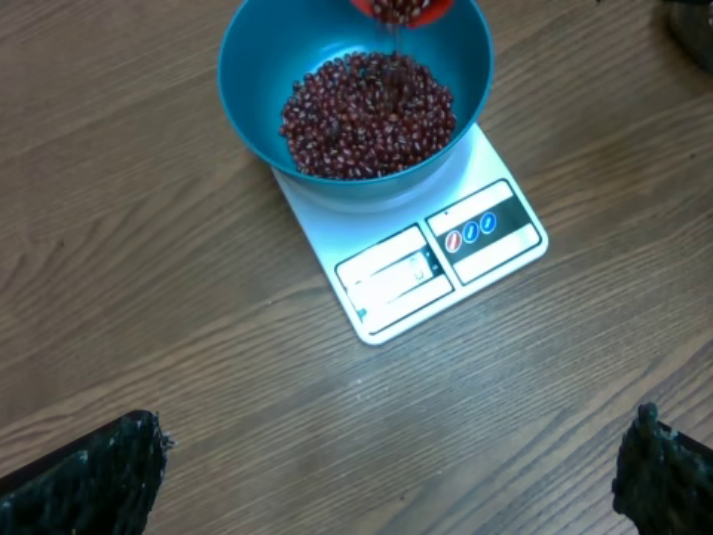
Operator: From the camera's point of view, which is nearer: the surface at column 64, row 134 or the surface at column 710, row 202?
Robot: surface at column 710, row 202
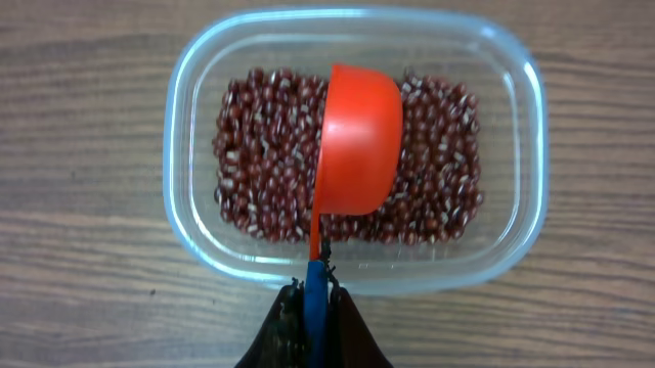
Operator: From the camera's point of view, which is nearer: the surface at column 514, row 294 or the surface at column 399, row 166?
Robot: surface at column 399, row 166
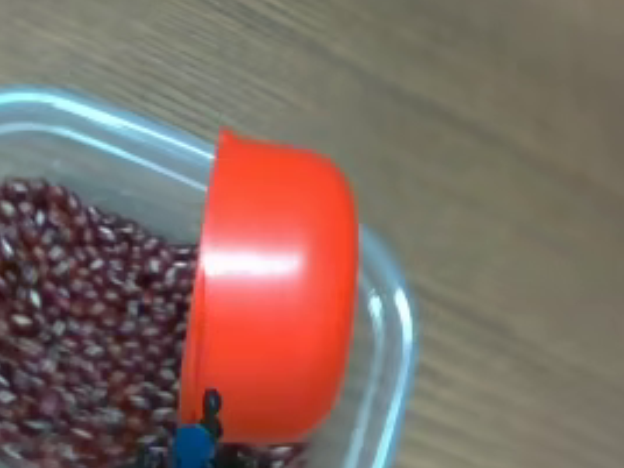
Operator: From the camera's point of view, which is nearer: the surface at column 301, row 390 or the surface at column 371, row 273?
Robot: surface at column 301, row 390
